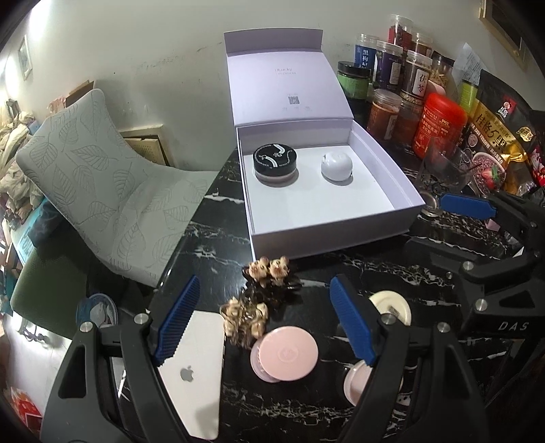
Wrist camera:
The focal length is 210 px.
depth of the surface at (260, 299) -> approx. 19.6 centimetres
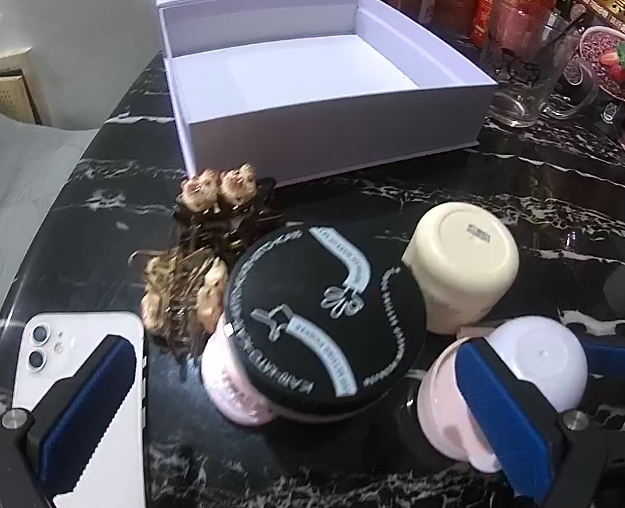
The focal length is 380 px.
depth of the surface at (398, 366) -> approx. 11.2 centimetres
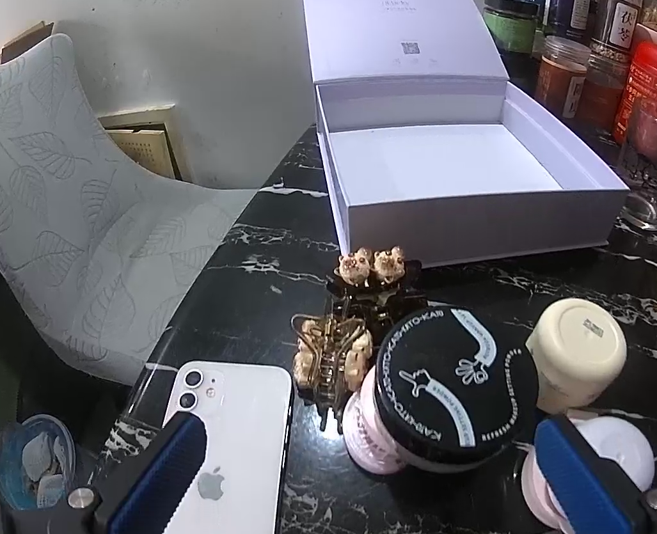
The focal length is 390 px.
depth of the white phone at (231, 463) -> approx. 17.8 centimetres
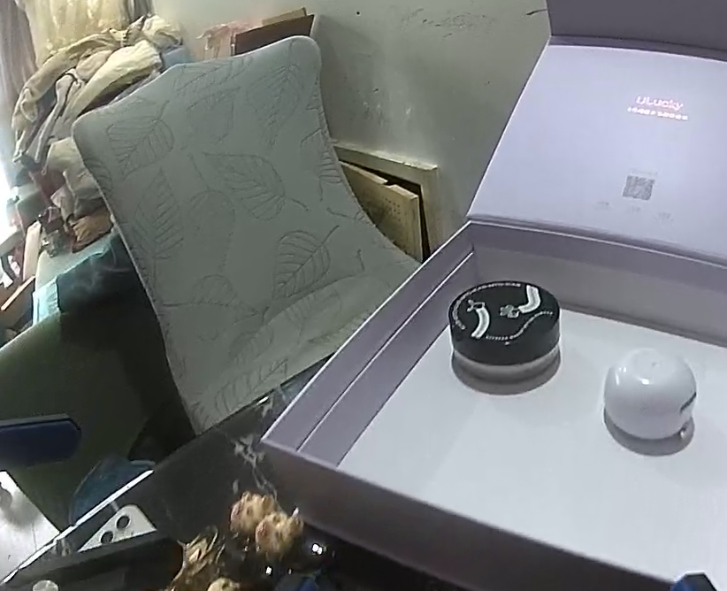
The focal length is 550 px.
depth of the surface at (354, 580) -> approx. 23.0 centimetres
